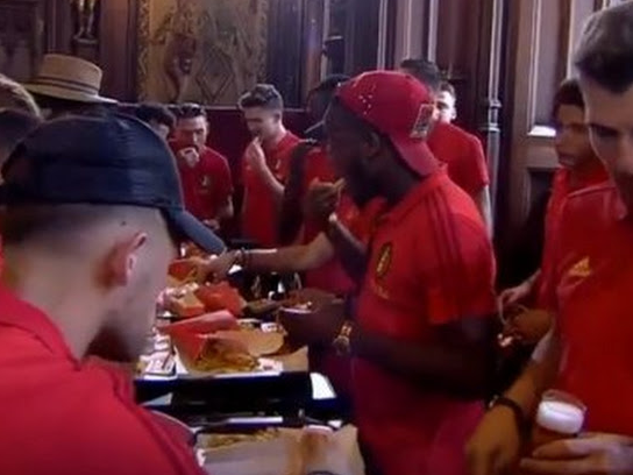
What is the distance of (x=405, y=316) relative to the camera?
2.30 m

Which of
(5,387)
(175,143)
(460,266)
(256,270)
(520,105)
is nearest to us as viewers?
(5,387)

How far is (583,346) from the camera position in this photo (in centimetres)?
163

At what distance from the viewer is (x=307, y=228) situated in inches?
173

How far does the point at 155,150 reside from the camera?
1269 millimetres

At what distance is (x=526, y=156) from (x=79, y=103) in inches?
83.5

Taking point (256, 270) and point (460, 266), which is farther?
point (256, 270)

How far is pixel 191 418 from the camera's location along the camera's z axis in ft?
7.66

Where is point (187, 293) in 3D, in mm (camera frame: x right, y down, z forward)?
(-433, 190, 3589)

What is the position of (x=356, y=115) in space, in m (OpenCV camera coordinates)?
(0.09, -0.28, 2.44)

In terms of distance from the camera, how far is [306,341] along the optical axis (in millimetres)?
2687

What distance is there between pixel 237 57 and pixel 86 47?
4.80ft

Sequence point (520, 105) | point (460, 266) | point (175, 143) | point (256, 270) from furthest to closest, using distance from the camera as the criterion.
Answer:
point (175, 143) → point (520, 105) → point (256, 270) → point (460, 266)

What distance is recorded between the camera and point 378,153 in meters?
2.41

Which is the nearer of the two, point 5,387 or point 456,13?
point 5,387

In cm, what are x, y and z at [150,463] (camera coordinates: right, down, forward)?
(-16, 22, 104)

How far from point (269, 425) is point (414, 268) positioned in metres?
0.45

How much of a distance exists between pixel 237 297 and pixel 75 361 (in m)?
2.37

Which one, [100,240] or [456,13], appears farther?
[456,13]

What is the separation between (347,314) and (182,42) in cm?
820

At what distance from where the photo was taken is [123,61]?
33.7ft

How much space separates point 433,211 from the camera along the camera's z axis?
231 cm

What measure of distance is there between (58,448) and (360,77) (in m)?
1.72
